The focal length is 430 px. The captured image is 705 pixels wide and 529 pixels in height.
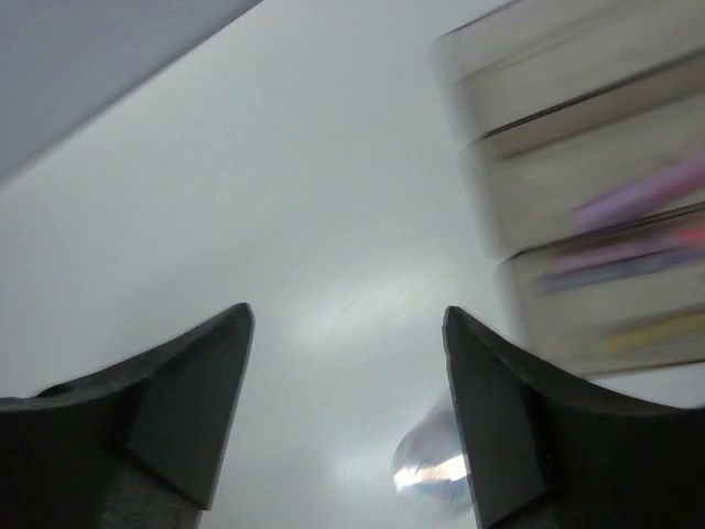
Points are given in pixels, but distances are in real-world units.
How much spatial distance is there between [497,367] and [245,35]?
44.1 cm

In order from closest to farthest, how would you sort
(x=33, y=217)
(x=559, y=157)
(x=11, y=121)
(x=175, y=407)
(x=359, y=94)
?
(x=175, y=407) < (x=559, y=157) < (x=359, y=94) < (x=11, y=121) < (x=33, y=217)

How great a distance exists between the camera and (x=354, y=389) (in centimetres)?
36.4

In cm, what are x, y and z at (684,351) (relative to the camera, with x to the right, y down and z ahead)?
(19.9, 5.5, 26.3)

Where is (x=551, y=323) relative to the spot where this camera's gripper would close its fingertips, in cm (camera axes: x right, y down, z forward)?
(13.6, 2.4, 14.8)

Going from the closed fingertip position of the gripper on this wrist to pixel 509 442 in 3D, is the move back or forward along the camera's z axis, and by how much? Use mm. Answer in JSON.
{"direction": "back", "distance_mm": 65}

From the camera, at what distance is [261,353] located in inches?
16.09

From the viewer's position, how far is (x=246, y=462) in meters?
0.41

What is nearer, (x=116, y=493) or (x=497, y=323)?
(x=116, y=493)

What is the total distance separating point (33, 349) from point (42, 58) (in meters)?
0.38

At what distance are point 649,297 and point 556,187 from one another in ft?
0.30

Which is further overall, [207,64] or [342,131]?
[207,64]

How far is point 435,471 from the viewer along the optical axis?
1.086 ft

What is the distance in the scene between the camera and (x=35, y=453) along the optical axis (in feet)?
0.18

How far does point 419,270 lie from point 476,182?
0.261 ft

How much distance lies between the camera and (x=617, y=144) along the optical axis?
0.28m

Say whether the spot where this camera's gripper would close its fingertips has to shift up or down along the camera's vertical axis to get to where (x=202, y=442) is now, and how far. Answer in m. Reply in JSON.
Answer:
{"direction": "down", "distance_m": 0.027}

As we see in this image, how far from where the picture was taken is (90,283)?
530mm

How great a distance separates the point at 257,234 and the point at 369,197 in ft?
0.40

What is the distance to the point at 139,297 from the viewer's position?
48.9 cm

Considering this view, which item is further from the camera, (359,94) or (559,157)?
(359,94)

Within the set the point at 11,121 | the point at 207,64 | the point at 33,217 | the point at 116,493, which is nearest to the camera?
the point at 116,493

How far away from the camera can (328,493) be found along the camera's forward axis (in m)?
0.37

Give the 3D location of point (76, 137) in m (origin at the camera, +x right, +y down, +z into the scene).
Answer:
(-0.361, -0.158, 0.543)

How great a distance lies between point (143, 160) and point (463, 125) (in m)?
0.36

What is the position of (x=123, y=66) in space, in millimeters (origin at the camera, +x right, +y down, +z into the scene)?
(-254, -209, 457)

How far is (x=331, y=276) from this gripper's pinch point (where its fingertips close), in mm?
229
